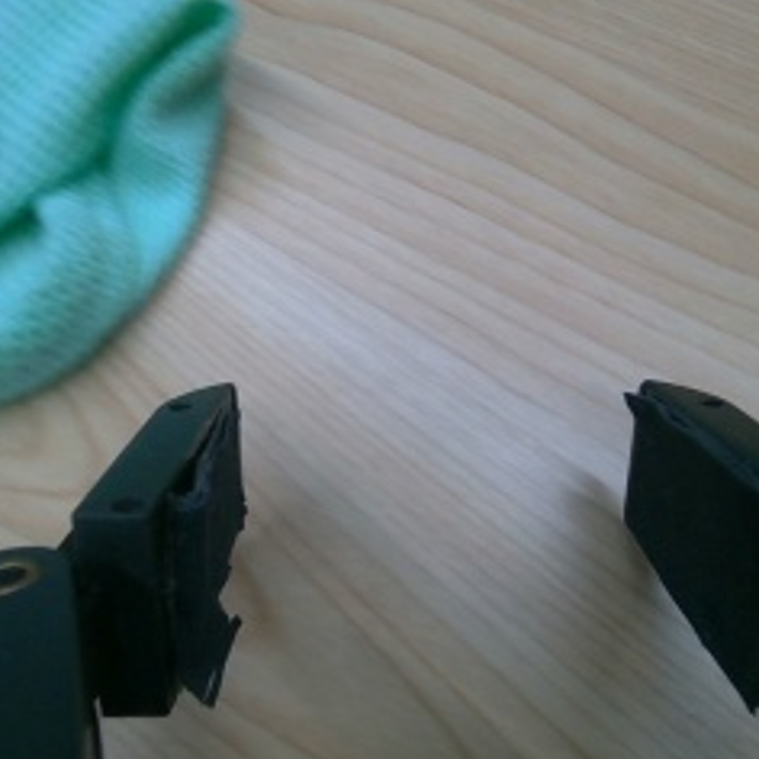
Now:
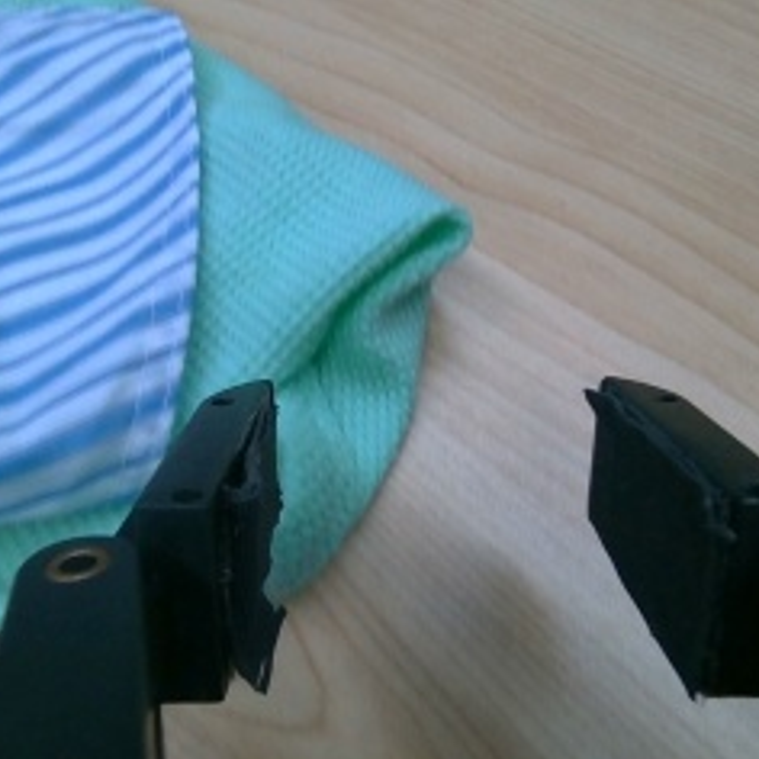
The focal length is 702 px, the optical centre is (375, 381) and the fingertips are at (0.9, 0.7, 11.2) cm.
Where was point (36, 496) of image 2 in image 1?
out of view
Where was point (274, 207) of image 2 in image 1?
[44, 12]
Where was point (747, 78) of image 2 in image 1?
out of view
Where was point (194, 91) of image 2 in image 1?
out of view
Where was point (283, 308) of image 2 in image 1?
[53, 104]
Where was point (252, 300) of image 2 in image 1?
[23, 101]
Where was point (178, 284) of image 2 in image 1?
out of view
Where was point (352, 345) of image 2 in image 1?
[130, 141]
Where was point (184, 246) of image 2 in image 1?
out of view
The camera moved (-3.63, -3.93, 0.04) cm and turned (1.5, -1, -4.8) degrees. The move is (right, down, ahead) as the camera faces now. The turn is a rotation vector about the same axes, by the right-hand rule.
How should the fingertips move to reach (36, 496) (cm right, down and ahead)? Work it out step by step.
In image 1: out of view, so can't triangulate
Depth by eye ≈ 11.6 cm
Right of the camera = (x − centre x) × depth ÷ focal length = (36 − 375) × 11.6 ÷ 702 = -5.6 cm
Down from the camera = (y − centre y) × depth ÷ focal length = (496 − 381) × 11.6 ÷ 702 = 1.9 cm
From the fingertips = (right, down, depth) − fingertips = (-5.6, 1.9, 11.6) − (0.9, 0.7, 11.2) = (-6.5, 1.2, 0.4) cm
Would closing now pinch that exact spot? no
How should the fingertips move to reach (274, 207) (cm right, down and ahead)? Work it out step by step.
In image 1: (44, 12)
Lens distortion: small
With the camera's turn undone = (44, 12) rotated by (-1.5, 1, 4.8) degrees = (94, 13)
Shift in y = 13 − 207 = -194 px
Pixels from centre = 13 − 381 = -368 px
Depth = (focal length × move down − pixels from centre × move ahead) ÷ shift = (702 × (-3.93) − (-368) × 0.04) ÷ (-194) = (-2758.86 − (-14.72)) ÷ (-194) = -2744.14 ÷ (-194) = 14.1 cm
Right of the camera = (x − centre x) × depth ÷ focal length = (274 − 375) × 14.1 ÷ 702 = -2.0 cm
Down from the camera = (y − centre y) × depth ÷ focal length = (207 − 381) × 14.1 ÷ 702 = -3.5 cm
From the fingertips = (right, down, depth) − fingertips = (-2.0, -3.5, 14.1) − (0.9, 0.7, 11.2) = (-2.9, -4.2, 2.9) cm
Would closing now pinch that exact spot? no
